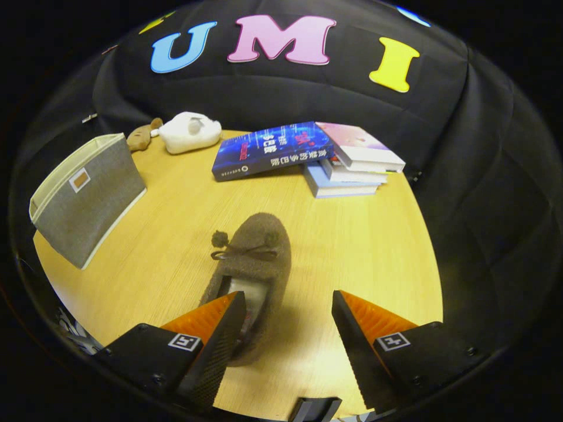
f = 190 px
the slipper at (253, 258) observed depth = 214 millimetres
camera range to the surface at (366, 138) = 453 millimetres
nearest to cam (the surface at (212, 82)|the surface at (208, 200)) = the surface at (208, 200)
farther of the surface at (252, 113) and the surface at (318, 283) = the surface at (252, 113)
estimated depth of the surface at (186, 109) = 617 millimetres
est. distance the slipper at (253, 258) to the surface at (186, 109) = 769 millimetres
the surface at (245, 118) observed depth = 644 millimetres
